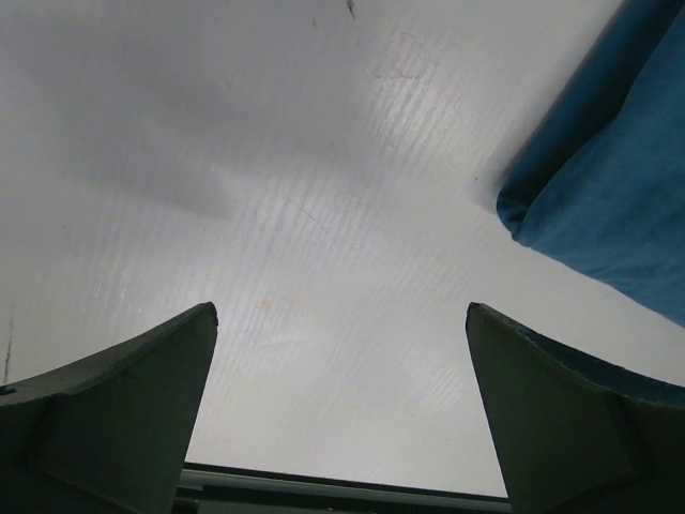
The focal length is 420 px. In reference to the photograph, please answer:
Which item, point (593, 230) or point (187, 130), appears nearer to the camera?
point (187, 130)

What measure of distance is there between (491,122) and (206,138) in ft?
0.379

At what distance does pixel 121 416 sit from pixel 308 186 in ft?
0.377

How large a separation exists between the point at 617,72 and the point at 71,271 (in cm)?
24.4

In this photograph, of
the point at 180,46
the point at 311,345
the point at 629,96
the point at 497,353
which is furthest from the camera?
the point at 311,345

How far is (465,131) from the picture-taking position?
0.171m

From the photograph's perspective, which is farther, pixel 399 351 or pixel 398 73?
pixel 399 351

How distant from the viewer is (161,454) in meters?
0.103

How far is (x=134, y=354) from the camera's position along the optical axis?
95 millimetres

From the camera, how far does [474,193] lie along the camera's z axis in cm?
18.9

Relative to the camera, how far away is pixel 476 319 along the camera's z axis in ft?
0.446

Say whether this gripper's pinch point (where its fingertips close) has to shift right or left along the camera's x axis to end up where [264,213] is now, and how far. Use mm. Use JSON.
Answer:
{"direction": "left", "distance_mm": 31}

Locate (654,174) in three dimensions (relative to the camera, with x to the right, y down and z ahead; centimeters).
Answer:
(14.0, -4.1, 18.0)

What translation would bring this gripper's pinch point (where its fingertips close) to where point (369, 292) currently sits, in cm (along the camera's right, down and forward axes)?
(1.7, -0.4, 6.4)

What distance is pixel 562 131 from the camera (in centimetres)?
17.5

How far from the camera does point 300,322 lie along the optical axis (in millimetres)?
218

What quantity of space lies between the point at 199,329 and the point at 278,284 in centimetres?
7.4

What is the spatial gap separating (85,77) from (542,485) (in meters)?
0.180

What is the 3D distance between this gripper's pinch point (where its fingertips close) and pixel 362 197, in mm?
58

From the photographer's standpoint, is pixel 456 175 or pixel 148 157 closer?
pixel 148 157

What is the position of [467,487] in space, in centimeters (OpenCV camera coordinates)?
(10.9, 18.9, 35.2)

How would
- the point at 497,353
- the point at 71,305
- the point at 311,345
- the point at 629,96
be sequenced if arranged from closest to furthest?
the point at 497,353
the point at 629,96
the point at 71,305
the point at 311,345

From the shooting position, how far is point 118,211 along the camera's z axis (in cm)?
16.9

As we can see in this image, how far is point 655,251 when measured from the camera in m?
0.209

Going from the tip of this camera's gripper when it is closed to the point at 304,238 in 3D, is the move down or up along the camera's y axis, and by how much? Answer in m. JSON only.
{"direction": "up", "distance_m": 0.030}

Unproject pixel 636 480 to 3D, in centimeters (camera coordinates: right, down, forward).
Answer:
(4.5, 3.3, 6.2)

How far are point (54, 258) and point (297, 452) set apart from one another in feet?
0.637
